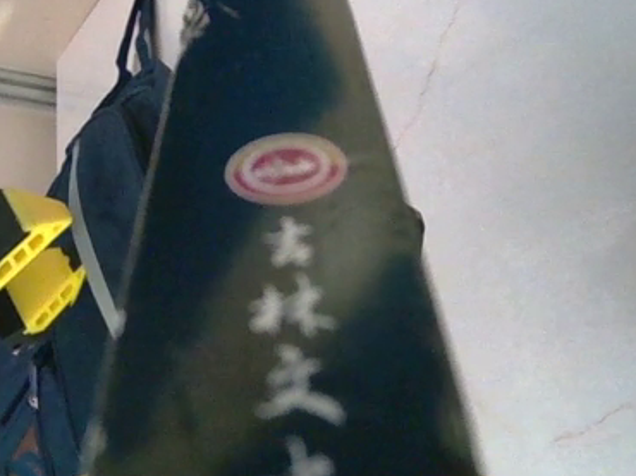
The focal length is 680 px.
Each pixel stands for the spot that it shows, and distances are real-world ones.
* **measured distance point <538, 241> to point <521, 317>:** 0.033m
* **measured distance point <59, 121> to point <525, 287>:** 0.697m
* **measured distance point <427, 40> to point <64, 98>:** 0.601m
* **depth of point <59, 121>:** 0.827m
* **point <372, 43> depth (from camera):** 0.380m
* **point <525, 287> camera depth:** 0.294m
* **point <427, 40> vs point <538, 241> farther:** point <427, 40>
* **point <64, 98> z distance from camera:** 0.815m
